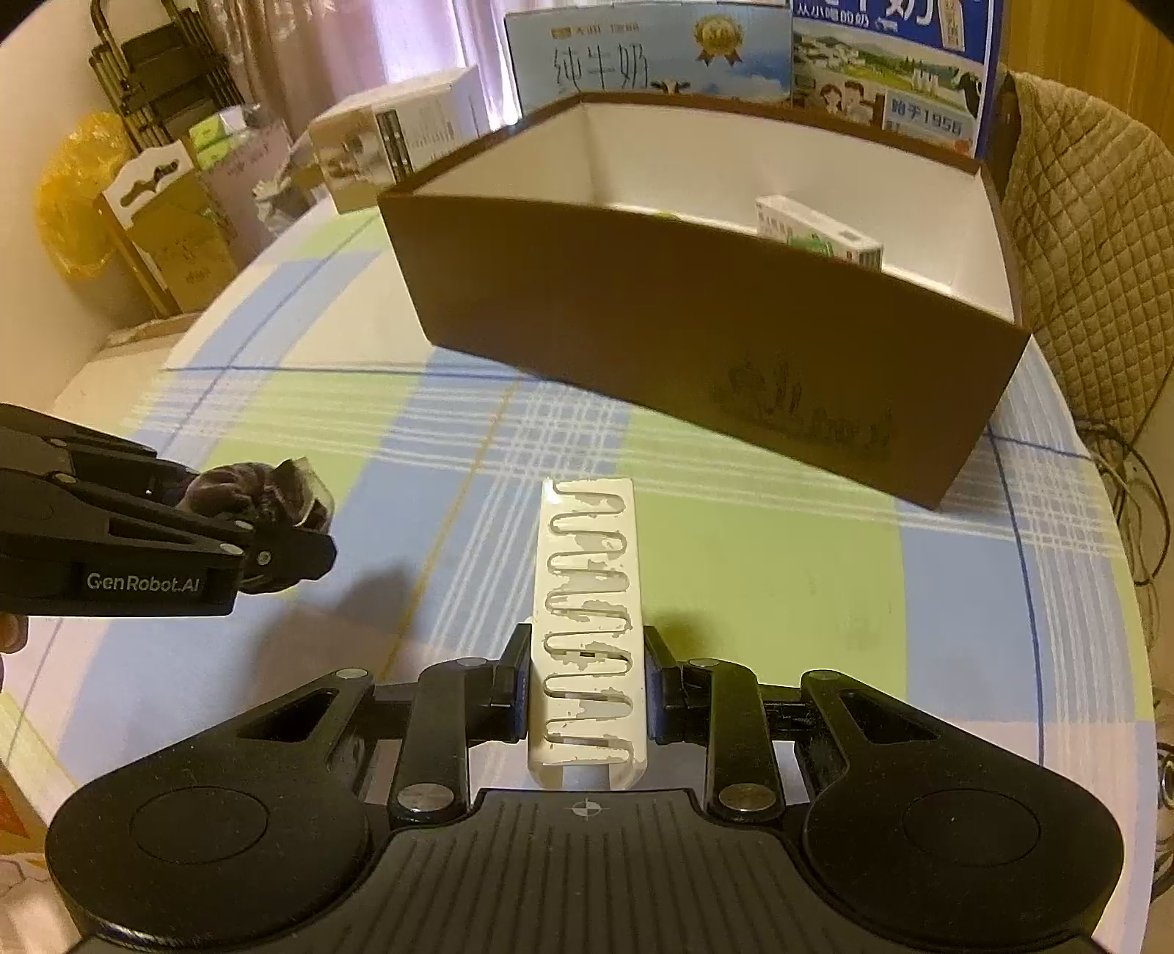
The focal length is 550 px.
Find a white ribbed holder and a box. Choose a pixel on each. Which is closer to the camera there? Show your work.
White ribbed holder: pixel (588, 707), depth: about 11.1 cm
Box: pixel (381, 133), depth: about 47.7 cm
Comparison: 11.1 < 47.7
Closer to the camera: white ribbed holder
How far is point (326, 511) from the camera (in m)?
0.200
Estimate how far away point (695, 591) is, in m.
0.238
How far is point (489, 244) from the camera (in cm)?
26.3
